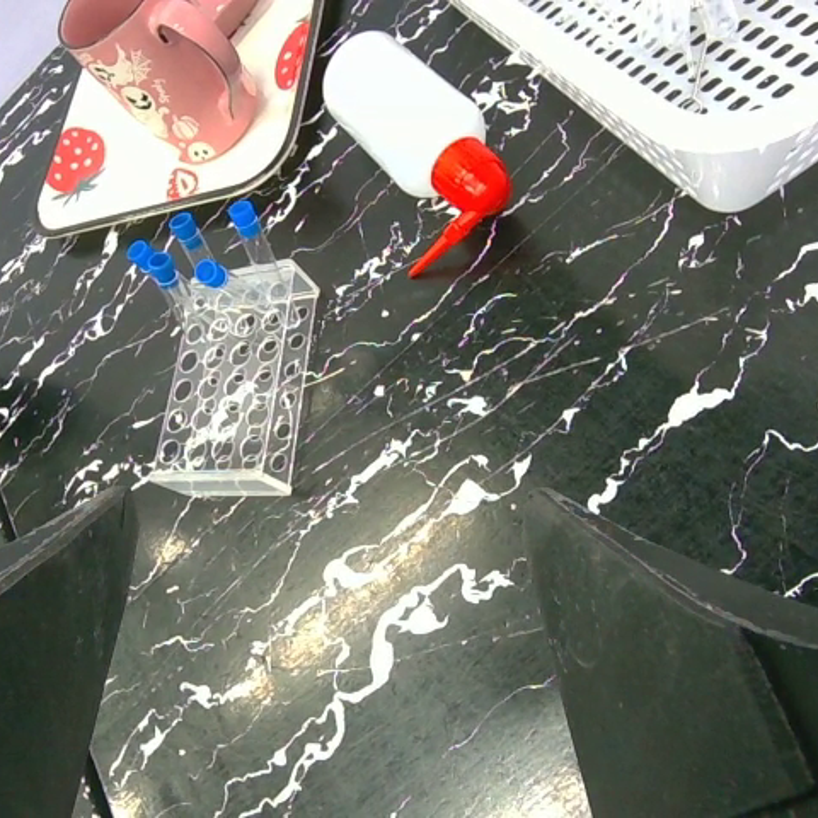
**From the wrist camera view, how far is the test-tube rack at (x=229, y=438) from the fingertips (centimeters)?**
Around 26.2 cm to the test-tube rack at (x=229, y=438).

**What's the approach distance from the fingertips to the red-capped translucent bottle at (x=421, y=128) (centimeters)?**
About 26.6 cm.

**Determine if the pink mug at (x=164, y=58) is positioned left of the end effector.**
Yes.

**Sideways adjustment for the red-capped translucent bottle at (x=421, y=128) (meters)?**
About 0.049 m to the right, I think.

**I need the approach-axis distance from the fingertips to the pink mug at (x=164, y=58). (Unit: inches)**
It's 14.4 in.

